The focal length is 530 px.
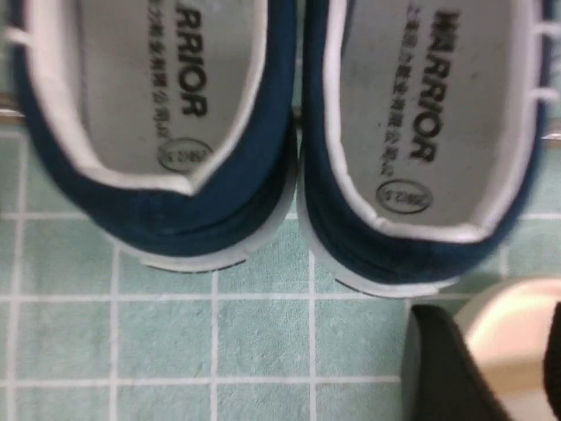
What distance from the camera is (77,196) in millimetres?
117

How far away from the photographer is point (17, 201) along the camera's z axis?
0.860 feet

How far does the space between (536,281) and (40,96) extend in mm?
209

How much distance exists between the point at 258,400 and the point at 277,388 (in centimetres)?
1.1

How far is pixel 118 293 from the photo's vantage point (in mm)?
257

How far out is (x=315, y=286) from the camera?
0.845 feet

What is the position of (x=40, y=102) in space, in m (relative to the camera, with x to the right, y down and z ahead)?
(-0.054, -0.024, 0.121)

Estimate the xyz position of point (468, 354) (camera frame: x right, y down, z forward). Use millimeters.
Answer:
(35, 26, 96)

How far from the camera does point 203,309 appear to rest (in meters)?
0.256

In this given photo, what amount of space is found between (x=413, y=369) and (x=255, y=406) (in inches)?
6.67

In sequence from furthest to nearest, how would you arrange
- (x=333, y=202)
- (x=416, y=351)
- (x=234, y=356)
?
1. (x=234, y=356)
2. (x=333, y=202)
3. (x=416, y=351)

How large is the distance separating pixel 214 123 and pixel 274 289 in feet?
0.393

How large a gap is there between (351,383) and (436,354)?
168 mm

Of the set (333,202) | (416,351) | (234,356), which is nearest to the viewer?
(416,351)

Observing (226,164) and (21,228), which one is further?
(21,228)

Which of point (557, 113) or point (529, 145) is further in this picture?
point (557, 113)

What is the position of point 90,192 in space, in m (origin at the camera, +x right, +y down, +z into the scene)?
(-0.041, -0.004, 0.116)

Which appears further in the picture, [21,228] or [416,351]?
[21,228]

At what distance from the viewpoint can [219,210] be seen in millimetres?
121

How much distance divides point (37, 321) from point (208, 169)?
0.184 m

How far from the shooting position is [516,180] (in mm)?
116

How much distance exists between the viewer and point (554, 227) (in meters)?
0.258

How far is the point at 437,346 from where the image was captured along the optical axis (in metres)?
0.096
